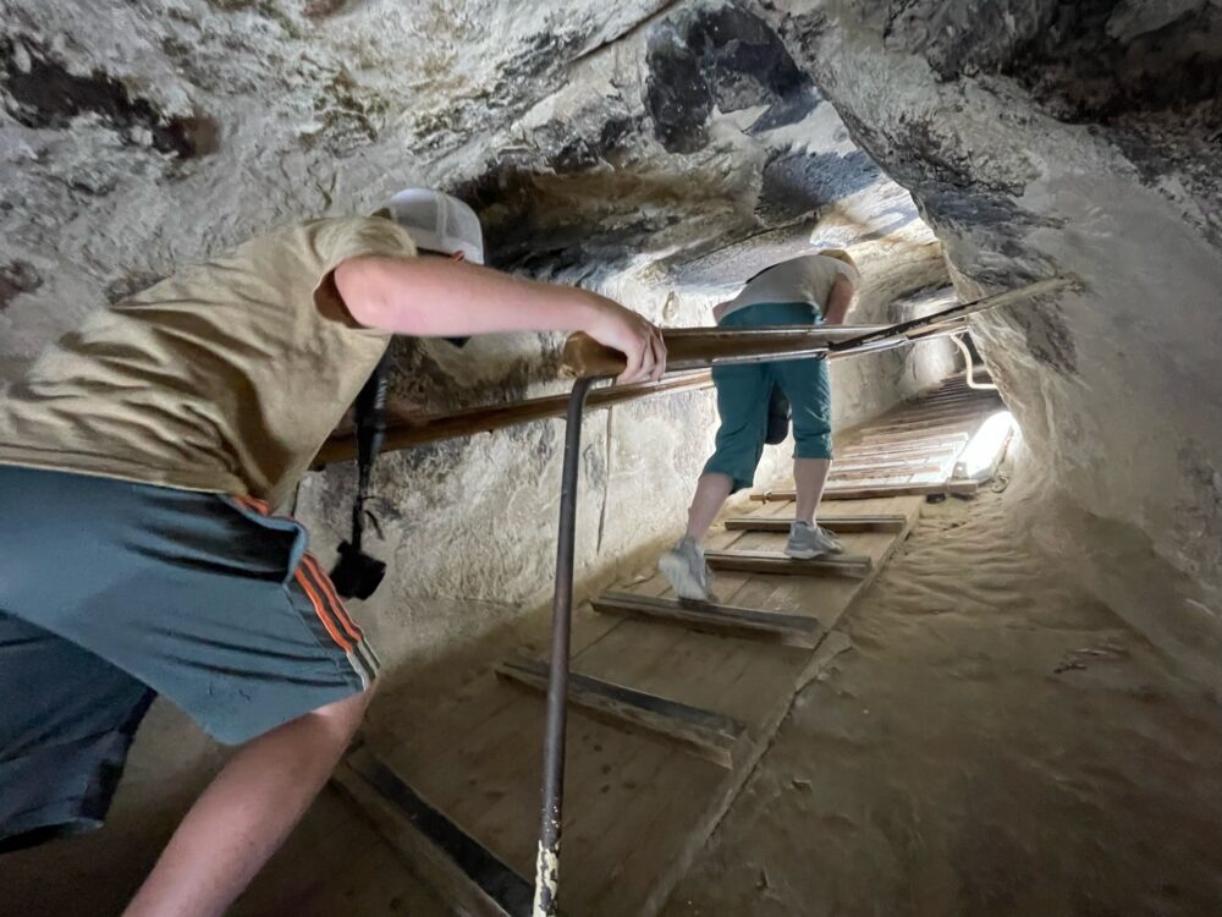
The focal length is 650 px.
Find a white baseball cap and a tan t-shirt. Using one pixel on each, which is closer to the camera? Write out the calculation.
White baseball cap: pixel (439, 223), depth ≈ 127.6 cm
Tan t-shirt: pixel (792, 284), depth ≈ 195.1 cm
Compare the depths: 127.6 < 195.1
Closer: white baseball cap
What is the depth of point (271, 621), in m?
0.83
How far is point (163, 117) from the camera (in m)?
1.22
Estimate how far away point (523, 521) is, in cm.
198.0
